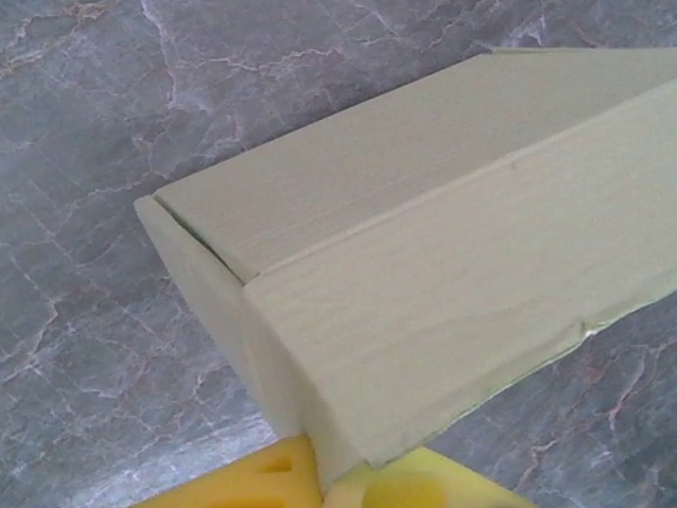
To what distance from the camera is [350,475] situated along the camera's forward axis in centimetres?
7.4

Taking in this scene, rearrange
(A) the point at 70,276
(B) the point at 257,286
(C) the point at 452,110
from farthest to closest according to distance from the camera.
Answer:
(A) the point at 70,276
(C) the point at 452,110
(B) the point at 257,286

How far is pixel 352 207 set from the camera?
11.7cm

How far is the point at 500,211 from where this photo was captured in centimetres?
10.7

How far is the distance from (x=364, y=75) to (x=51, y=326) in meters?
0.15

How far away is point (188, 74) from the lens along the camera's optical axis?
194mm

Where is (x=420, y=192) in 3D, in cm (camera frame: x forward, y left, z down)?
(11.3, -1.6, -1.2)

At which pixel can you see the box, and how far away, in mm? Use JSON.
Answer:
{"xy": [479, 222], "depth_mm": 105}

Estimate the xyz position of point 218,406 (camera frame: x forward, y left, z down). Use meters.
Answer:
(0.220, 0.047, 0.059)

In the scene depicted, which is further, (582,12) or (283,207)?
(582,12)

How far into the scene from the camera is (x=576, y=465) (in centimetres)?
29.1

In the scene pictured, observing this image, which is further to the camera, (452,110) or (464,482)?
(452,110)

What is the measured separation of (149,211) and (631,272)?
0.13 m

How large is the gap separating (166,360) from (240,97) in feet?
0.33

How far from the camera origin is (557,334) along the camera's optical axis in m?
0.09

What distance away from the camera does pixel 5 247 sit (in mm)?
184

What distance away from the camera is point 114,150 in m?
0.19

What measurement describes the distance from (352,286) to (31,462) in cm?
16.8
